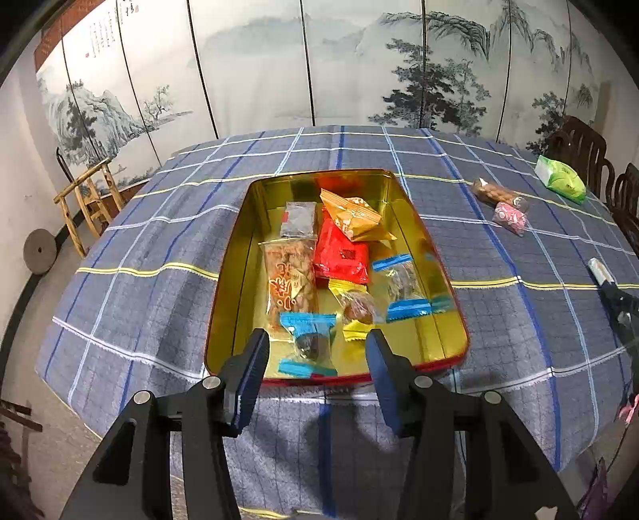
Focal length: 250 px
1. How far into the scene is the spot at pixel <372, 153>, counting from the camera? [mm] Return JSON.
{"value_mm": 424}
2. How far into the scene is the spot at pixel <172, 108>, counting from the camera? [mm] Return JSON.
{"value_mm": 905}
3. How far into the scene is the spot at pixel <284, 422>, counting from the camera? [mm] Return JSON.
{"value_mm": 155}
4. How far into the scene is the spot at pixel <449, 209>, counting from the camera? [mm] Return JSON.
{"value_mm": 300}
